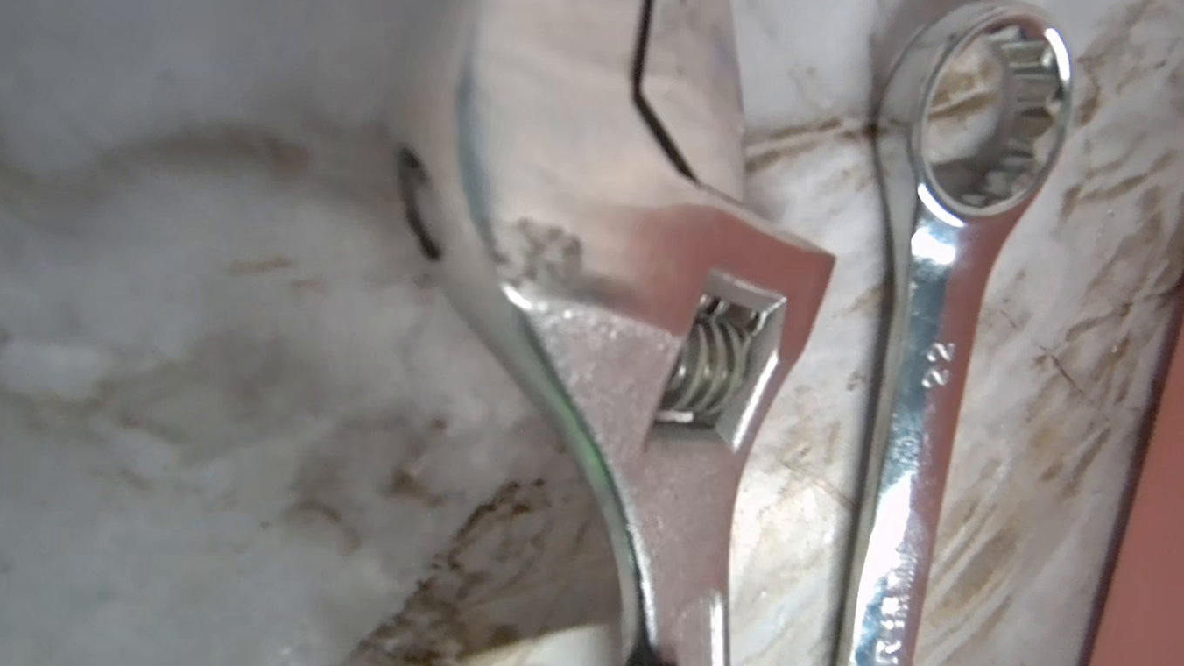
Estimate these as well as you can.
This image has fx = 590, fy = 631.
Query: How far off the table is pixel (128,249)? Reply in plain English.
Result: Measured up from the table, pixel (128,249) is at 0.0 inches.
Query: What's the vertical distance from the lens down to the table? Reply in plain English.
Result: The lens's height over the table is 3.6 inches.
